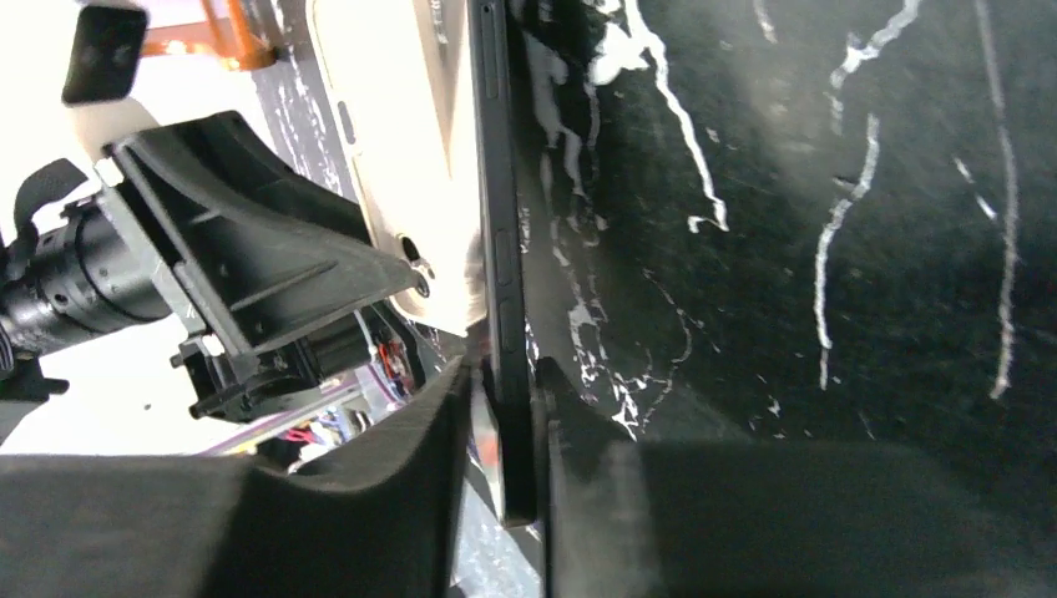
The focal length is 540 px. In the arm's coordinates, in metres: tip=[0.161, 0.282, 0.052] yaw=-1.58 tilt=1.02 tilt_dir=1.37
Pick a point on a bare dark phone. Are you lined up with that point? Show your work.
Bare dark phone: at (507, 385)
Going straight down, the gripper lands at: (613, 316)
Gap right in the image ≈ 0.016 m (measured in the arm's xy plane; from this camera angle, the point appears left of the landing spot)
Gap up in the image ≈ 0.013 m (measured in the arm's xy plane; from this camera angle, the point appears below the landing spot)
Image right, in the arm's axes = (cos(yaw), sin(yaw)) = (cos(-1.58), sin(-1.58)) = (-0.009, -1.000)
Image up, in the arm's axes = (-sin(yaw), cos(yaw)) = (1.000, -0.009)
Move = gap right × image right + gap up × image up = 0.016 × (-0.009, -1.000) + 0.013 × (1.000, -0.009) = (0.013, -0.016) m
Target = tip + move = (0.161, 0.282) + (0.013, -0.016) = (0.174, 0.266) m
Length of the move = √(0.013² + (-0.016)²) = 0.021 m
Lined up (within 0.02 m)? 0.021 ≥ 0.02, so no
